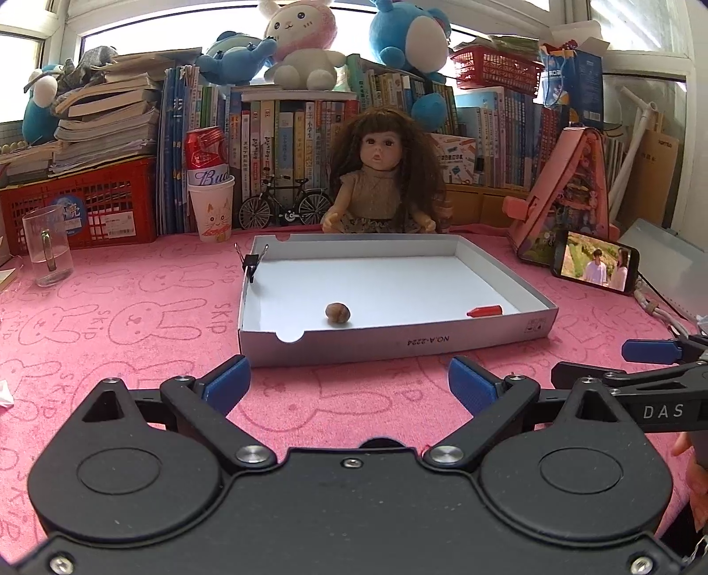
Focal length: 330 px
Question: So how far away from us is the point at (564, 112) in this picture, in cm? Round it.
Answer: Roughly 62 centimeters from the viewpoint.

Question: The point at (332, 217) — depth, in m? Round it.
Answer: The camera is 0.47 meters from the point at (332, 217).

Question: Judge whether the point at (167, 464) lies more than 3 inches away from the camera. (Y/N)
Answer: N

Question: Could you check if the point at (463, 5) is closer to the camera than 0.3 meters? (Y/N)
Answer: N

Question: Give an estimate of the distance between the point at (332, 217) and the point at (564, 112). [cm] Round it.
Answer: Approximately 66 centimeters.

